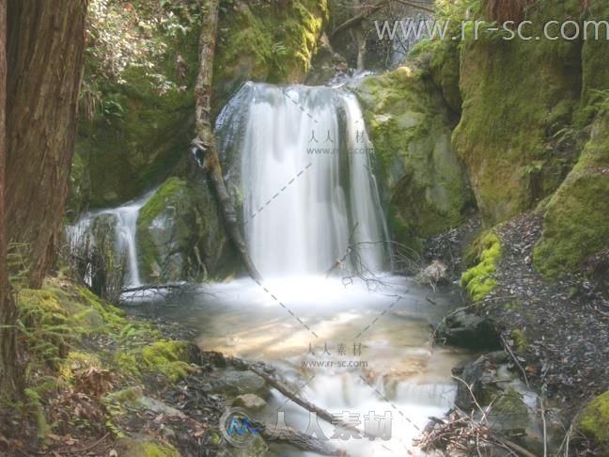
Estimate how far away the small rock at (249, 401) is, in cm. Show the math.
Edges: (235, 398), (265, 406)
Actual size ≈ 25.5 cm
Size in pixels = √((265 − 235)² + (406 − 398)²) = 31 px
Focal length ≈ 570 px
Depth = focal length × actual size ÷ size in pixels = 570 × 25.5 ÷ 31 = 468.9 cm
